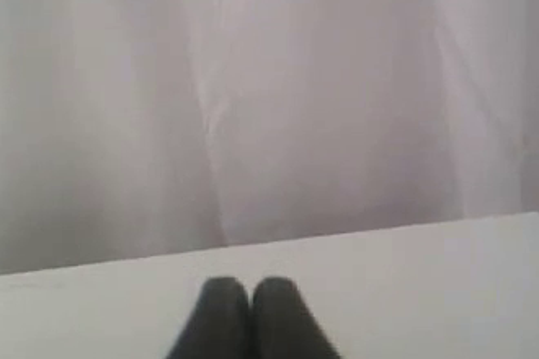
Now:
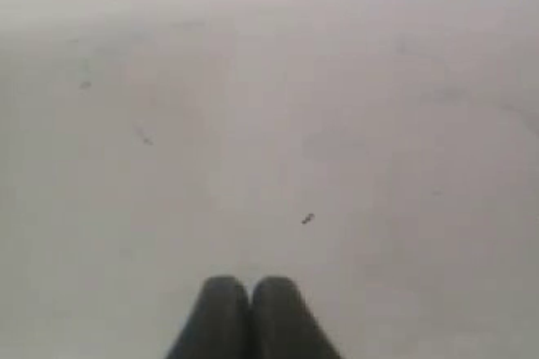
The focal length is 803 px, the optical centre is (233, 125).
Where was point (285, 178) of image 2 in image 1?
out of view
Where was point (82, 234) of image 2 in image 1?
out of view
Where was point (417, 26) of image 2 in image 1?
out of view
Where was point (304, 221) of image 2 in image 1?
out of view
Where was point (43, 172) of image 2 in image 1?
out of view
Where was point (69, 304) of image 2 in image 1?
out of view
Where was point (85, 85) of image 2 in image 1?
out of view
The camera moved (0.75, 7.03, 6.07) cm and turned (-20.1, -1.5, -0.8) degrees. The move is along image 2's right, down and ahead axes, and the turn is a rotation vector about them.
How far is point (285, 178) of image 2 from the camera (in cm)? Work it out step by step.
In image 1: out of view, so can't triangulate
Estimated depth ≈ 38.2 cm
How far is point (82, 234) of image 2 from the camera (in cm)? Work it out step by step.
In image 1: out of view, so can't triangulate
Estimated depth ≈ 37.0 cm
